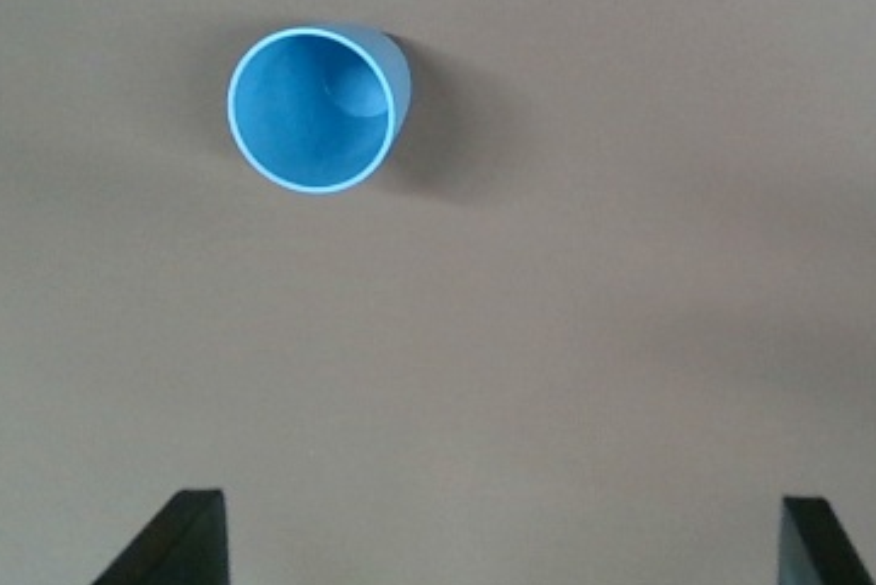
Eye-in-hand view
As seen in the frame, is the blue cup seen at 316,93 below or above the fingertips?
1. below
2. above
2

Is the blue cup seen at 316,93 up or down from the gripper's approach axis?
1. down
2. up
2

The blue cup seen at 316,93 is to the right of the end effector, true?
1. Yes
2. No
2

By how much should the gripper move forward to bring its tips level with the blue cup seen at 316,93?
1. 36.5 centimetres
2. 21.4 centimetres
1

